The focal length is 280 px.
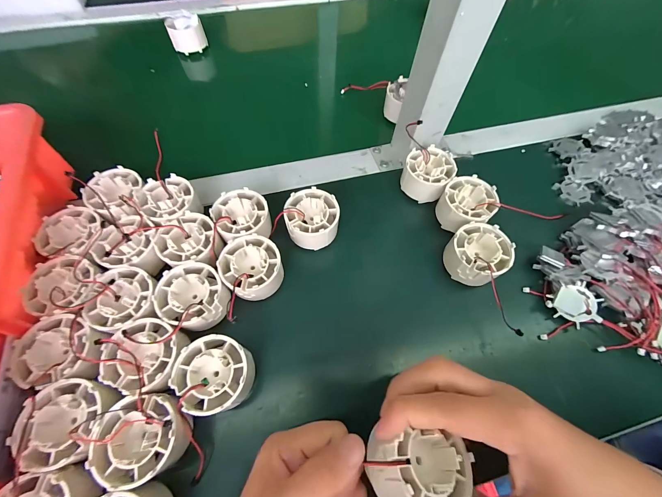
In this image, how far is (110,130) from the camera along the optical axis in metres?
0.911

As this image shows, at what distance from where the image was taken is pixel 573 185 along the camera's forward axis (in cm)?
33.6

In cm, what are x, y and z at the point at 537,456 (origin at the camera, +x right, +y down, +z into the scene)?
(10.0, 10.1, 13.8)

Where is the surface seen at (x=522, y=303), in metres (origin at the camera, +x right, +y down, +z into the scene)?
(0.180, 0.051, 0.267)

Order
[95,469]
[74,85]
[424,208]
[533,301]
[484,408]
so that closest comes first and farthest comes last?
[484,408] < [95,469] < [533,301] < [424,208] < [74,85]

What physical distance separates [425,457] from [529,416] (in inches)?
2.51

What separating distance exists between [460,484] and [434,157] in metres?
0.278

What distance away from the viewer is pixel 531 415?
14.7 centimetres

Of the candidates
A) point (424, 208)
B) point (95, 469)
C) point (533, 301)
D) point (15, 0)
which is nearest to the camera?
point (95, 469)

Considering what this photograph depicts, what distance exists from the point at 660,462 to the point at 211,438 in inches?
20.47

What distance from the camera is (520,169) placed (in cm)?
35.3

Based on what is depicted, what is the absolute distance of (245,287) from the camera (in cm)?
23.5

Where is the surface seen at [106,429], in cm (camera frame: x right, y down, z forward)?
(-14.9, 11.9, 18.8)

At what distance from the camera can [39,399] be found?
0.629 ft

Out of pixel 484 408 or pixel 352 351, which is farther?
pixel 352 351

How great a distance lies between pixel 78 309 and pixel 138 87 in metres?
1.060

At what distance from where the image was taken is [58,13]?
19.41 inches

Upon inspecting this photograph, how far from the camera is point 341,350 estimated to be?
0.276 m

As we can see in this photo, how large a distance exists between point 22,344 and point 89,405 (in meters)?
0.073

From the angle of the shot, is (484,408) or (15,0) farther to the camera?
(15,0)

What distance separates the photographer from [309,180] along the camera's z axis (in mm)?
333

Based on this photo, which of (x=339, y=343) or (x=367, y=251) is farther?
(x=367, y=251)

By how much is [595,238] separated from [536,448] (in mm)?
232
